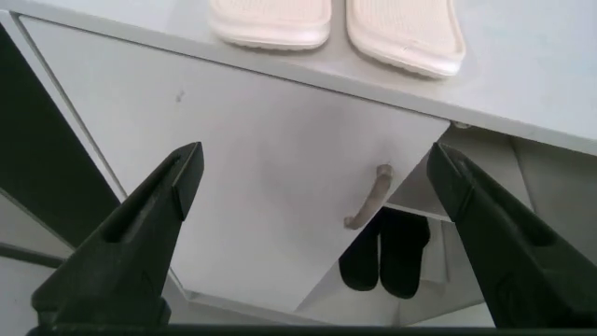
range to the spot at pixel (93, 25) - 0.196 m
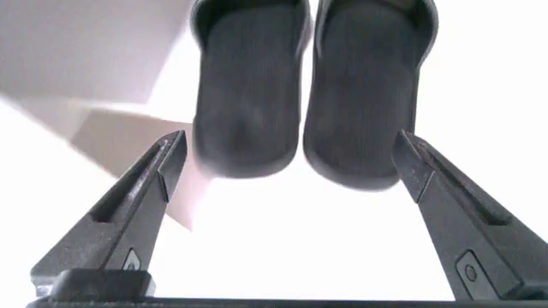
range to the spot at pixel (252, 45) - 0.219 m
